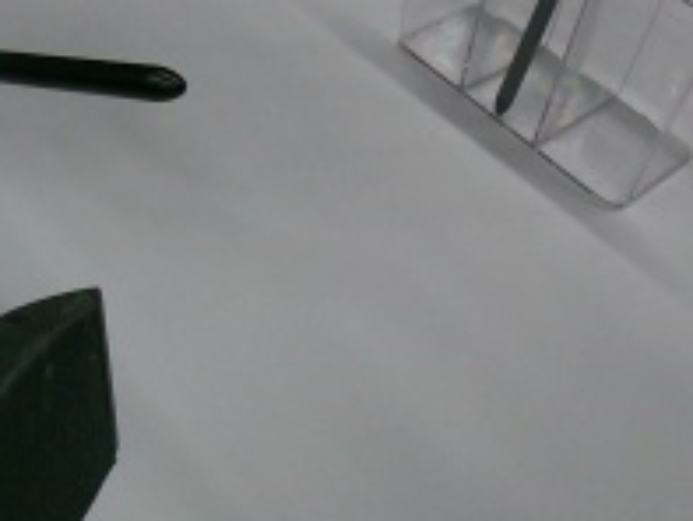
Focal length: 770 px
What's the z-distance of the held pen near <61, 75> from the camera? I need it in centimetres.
16.4
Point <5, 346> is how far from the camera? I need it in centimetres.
7.7
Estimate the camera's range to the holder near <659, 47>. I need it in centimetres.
24.1
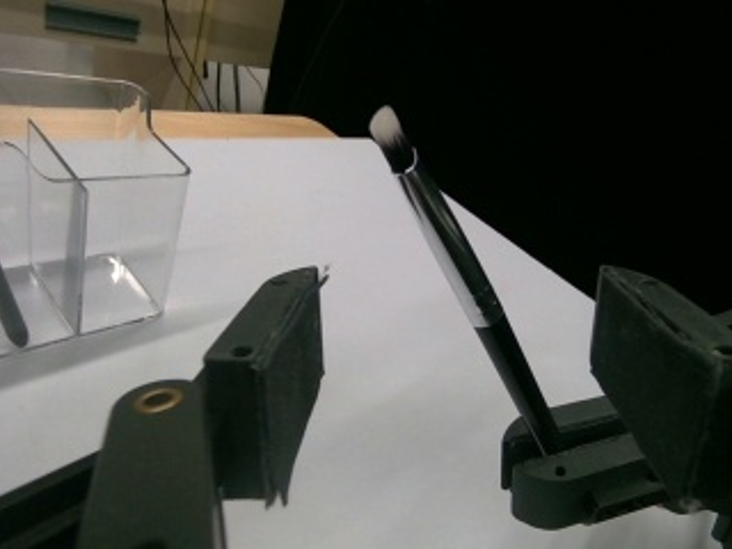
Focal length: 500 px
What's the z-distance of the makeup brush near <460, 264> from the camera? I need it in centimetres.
9.5
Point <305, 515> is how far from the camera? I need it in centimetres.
20.7
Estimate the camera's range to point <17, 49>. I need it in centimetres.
181.8
